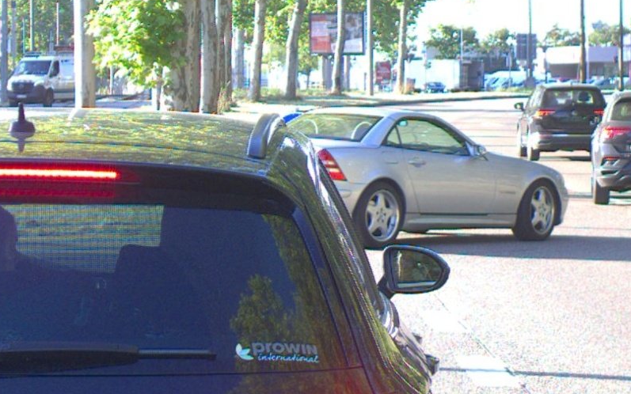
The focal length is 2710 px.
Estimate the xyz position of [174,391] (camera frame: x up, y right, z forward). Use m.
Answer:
(-0.33, -0.25, 4.71)

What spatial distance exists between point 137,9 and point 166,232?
119 feet

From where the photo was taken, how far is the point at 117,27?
40753mm

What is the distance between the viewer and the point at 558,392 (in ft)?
44.2

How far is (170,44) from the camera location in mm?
40543

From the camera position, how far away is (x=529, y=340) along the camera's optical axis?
16.2 m

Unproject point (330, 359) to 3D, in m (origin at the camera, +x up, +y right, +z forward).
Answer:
(-0.29, 0.03, 4.90)

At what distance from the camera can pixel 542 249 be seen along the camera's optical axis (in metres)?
25.2

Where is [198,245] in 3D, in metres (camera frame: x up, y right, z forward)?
(-0.09, -0.21, 4.91)

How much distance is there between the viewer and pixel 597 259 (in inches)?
950

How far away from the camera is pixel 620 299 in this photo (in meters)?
19.7

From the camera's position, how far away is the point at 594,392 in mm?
13493

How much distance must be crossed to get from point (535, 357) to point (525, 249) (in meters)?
9.91

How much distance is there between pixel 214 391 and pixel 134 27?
36.2 meters

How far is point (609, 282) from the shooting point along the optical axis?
70.1ft

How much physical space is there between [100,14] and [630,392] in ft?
97.8
